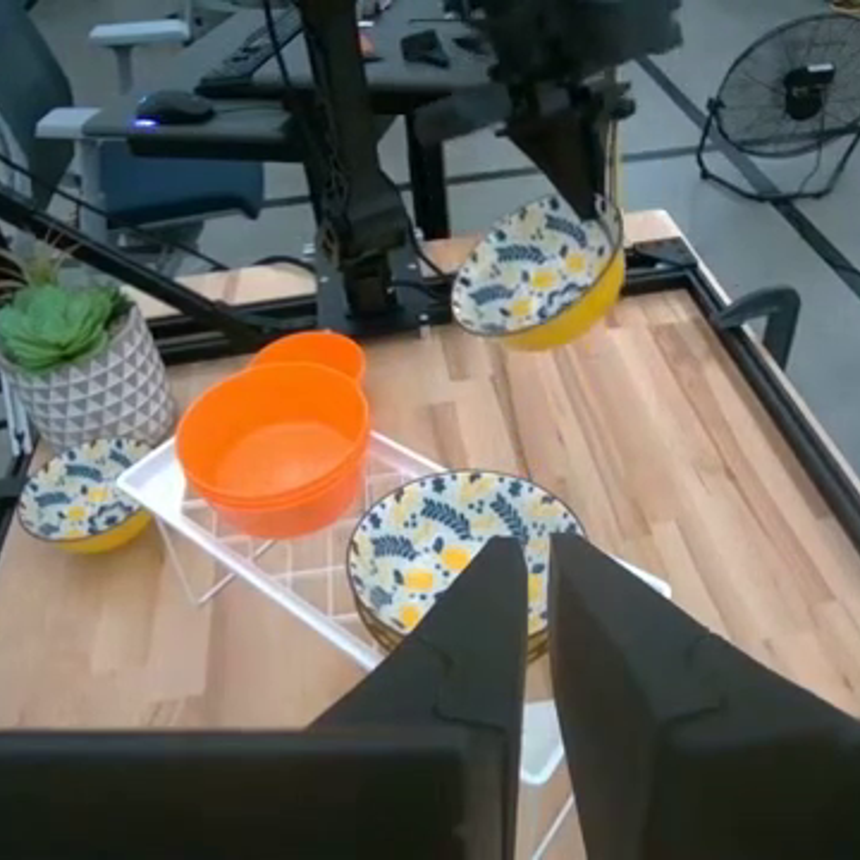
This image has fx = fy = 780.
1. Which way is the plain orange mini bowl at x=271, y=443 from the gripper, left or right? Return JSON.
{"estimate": "left"}
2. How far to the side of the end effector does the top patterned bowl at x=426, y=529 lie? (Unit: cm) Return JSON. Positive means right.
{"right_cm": -3.1}
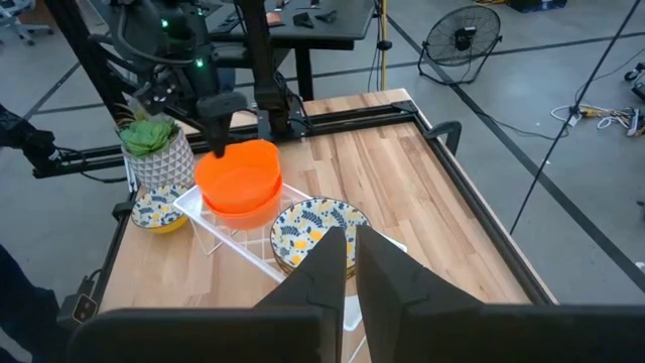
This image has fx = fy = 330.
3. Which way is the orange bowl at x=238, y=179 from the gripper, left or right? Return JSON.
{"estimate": "left"}
